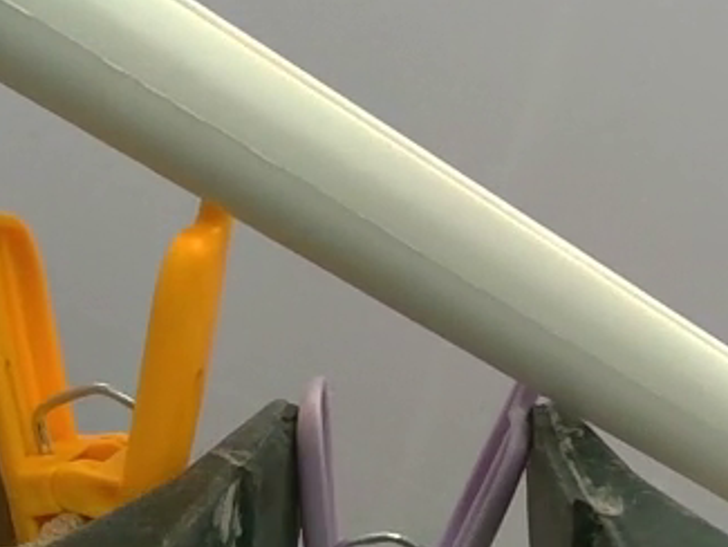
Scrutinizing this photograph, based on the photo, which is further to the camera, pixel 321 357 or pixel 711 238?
pixel 321 357

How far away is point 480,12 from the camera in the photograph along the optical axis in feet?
1.606

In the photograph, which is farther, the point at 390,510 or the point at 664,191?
the point at 390,510

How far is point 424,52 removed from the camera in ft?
1.662

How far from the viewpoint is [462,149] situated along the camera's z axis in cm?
50.2

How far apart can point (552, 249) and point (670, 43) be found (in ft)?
1.204

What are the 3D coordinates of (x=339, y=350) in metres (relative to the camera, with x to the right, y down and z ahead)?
(-0.012, 0.044, 0.550)

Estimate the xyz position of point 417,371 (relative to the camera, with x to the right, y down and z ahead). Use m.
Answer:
(0.030, 0.053, 0.527)

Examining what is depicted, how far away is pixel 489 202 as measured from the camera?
0.370ft

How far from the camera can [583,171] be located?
472 millimetres

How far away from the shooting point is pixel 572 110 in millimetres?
472

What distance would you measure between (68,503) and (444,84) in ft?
1.325

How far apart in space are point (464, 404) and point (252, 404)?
0.449 feet

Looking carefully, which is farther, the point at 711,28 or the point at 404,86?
the point at 404,86

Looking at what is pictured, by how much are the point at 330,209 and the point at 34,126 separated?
572mm

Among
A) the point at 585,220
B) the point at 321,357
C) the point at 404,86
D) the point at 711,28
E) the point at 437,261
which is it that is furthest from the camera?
the point at 321,357

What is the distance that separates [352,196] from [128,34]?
1.10 inches

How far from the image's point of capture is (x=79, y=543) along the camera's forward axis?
91mm

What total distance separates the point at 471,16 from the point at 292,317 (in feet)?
0.639

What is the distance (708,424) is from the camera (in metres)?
0.122

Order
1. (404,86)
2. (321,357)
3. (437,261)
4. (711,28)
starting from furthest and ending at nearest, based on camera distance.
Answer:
(321,357) > (404,86) > (711,28) > (437,261)

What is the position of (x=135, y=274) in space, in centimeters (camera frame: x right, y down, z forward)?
(-13.8, 0.1, 61.2)

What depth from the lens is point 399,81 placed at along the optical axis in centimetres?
51.5
